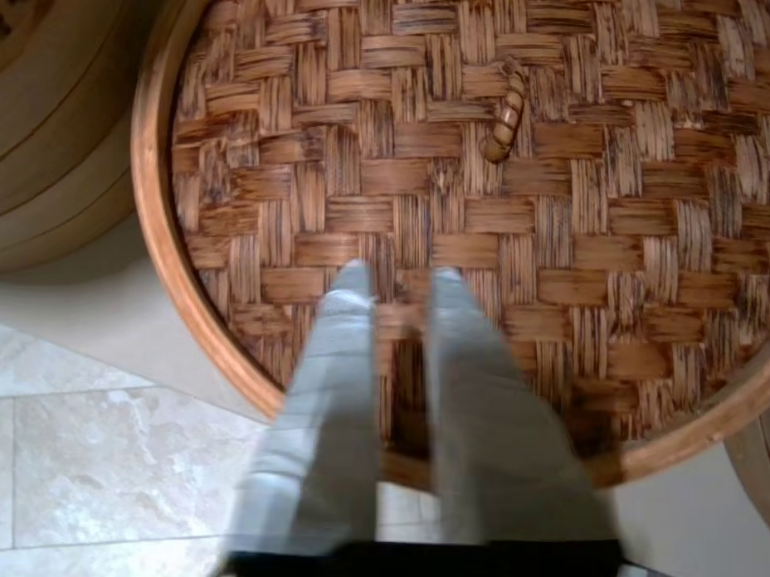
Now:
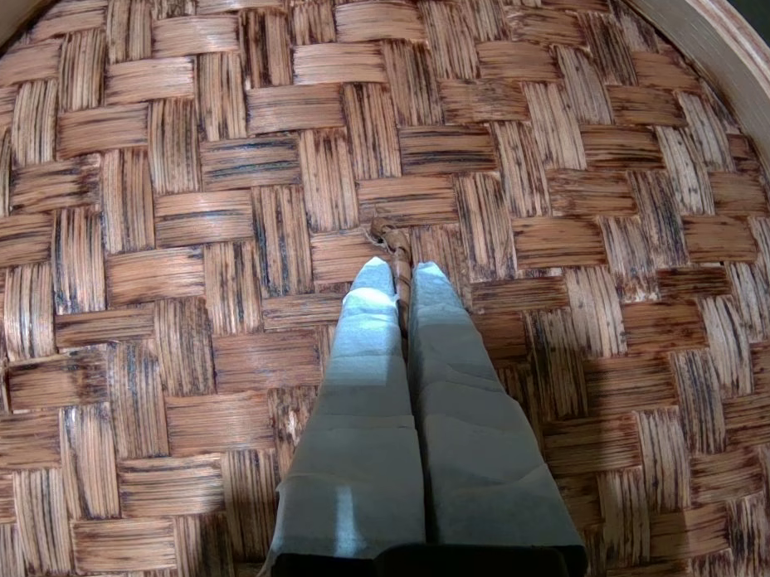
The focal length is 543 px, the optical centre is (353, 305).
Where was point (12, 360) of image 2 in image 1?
[263, 133]
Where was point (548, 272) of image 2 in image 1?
[623, 102]
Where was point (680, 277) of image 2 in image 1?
[720, 117]
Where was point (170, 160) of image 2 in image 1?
[372, 14]
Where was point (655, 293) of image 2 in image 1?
[699, 124]
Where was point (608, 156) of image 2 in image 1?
[676, 31]
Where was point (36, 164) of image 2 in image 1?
[283, 15]
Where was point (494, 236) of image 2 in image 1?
[587, 75]
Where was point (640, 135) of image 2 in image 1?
[703, 19]
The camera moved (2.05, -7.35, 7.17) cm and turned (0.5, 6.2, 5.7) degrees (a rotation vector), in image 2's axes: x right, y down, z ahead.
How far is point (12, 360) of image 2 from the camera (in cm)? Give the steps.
Match in image 1: (263, 133)
Lens distortion: small
Without the rotation = (263, 133) rotated by (-0.5, -6.2, -5.7) degrees = (185, 147)
Disparity in y = 147 - 360 = -213 px
Pixels from centre = 147 - 305 = -158 px
Depth = (focal length * move down - pixels from centre * move ahead) / disparity = (543 * (-7.35) - (-158) * 7.17) / (-213) = (-3991.05 - (-1132.86)) / (-213) = -2858.19 / (-213) = 13.4 cm
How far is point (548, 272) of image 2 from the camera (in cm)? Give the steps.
Match in image 1: (623, 102)
Lens distortion: small
Without the rotation = (623, 102) rotated by (-0.5, -6.2, -5.7) degrees = (533, 94)
Disparity in y = 94 - 272 = -178 px
Pixels from centre = 94 - 305 = -211 px
Depth = (focal length * move down - pixels from centre * move ahead) / disparity = (543 * (-7.35) - (-211) * 7.17) / (-178) = (-3991.05 - (-1512.87)) / (-178) = -2478.18 / (-178) = 13.9 cm
